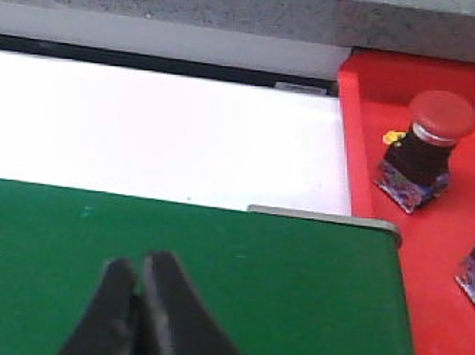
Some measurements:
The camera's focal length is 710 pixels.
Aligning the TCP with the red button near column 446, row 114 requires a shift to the right.
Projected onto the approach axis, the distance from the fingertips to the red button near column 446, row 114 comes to 30 centimeters.
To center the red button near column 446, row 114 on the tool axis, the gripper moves 18 centimeters right and 7 centimeters down.
